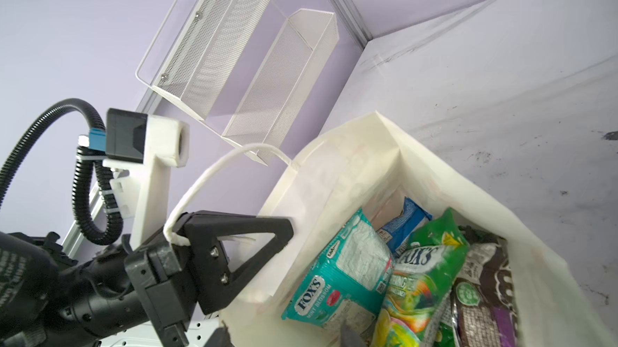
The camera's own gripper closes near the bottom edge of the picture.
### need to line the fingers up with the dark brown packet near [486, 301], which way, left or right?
Right

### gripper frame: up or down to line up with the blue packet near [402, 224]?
Down

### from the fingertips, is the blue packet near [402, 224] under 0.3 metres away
Yes

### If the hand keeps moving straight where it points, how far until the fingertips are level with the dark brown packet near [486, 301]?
Roughly 56 millimetres

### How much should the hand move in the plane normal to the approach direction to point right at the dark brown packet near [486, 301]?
147 millimetres to the right, 46 millimetres down

